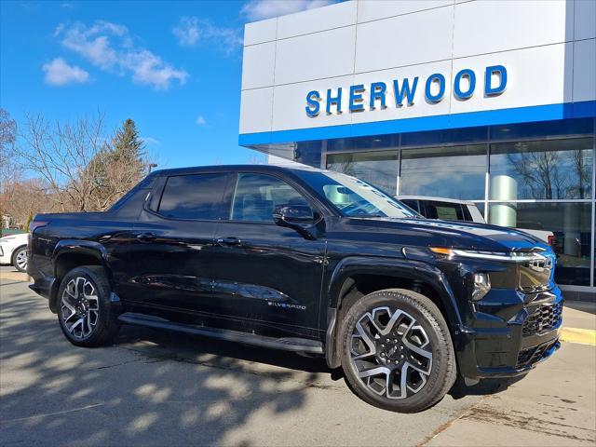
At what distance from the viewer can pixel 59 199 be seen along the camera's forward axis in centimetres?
1930

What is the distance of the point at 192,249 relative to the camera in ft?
15.2

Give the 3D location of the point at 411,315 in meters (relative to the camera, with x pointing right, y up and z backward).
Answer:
(0.79, -0.64, -3.61)

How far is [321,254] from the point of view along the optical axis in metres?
3.97

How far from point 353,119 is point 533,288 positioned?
31.1 feet

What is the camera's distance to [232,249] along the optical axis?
173 inches

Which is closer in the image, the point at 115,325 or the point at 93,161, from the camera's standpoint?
the point at 115,325

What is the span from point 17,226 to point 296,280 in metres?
64.8

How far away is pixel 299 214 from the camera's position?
3.96 metres

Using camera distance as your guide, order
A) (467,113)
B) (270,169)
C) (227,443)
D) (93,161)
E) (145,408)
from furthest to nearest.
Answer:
(93,161)
(467,113)
(270,169)
(145,408)
(227,443)

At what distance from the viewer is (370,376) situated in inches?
148

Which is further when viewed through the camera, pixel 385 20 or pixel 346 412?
pixel 385 20

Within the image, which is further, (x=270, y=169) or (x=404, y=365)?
(x=270, y=169)

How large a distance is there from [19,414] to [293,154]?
41.0 ft

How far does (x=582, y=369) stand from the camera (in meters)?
5.43

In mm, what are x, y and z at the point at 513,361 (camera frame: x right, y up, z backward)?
(1426, -915, -3432)

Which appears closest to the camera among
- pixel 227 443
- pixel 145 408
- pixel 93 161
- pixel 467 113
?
pixel 227 443

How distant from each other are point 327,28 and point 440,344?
441 inches

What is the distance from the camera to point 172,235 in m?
4.80

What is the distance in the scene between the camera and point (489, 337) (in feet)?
11.1

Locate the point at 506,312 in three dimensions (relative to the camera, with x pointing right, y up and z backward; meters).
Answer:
(1.37, -0.58, -3.41)

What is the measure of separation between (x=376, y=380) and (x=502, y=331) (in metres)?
0.96

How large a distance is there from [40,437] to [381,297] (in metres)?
2.40
